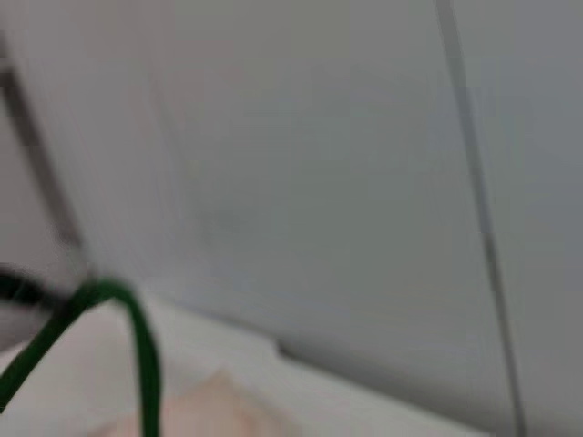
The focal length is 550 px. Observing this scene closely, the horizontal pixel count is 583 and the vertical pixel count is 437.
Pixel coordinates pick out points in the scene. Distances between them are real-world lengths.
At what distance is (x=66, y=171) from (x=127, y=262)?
184 millimetres

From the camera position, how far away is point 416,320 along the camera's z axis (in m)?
0.48

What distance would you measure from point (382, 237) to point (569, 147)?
16.9 cm

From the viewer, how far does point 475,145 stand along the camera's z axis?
400 mm

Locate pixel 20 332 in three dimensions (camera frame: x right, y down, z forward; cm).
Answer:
(-44.8, 18.3, 90.0)

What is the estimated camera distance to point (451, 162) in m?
0.41

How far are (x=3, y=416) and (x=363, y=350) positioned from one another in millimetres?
420

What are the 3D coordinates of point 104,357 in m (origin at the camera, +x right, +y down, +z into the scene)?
(-0.249, 0.177, 0.717)

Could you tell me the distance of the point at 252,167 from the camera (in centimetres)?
55.3

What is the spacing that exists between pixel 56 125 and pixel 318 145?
1.848 feet

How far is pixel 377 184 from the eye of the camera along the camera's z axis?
1.500 ft

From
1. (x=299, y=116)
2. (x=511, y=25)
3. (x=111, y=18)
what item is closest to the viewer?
(x=511, y=25)

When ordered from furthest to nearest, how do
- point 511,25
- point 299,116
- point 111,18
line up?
point 111,18 > point 299,116 > point 511,25

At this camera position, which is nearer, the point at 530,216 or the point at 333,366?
the point at 530,216

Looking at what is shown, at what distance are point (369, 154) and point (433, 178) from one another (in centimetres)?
5.7

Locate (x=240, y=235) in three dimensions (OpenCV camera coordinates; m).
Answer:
(-0.064, 0.018, 0.622)

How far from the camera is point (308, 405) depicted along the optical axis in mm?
519

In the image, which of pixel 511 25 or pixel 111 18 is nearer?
pixel 511 25

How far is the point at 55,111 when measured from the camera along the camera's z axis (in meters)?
0.86

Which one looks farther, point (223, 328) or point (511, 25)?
point (223, 328)

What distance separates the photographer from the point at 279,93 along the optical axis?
485 mm

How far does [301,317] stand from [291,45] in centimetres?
28.9

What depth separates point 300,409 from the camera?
20.37 inches
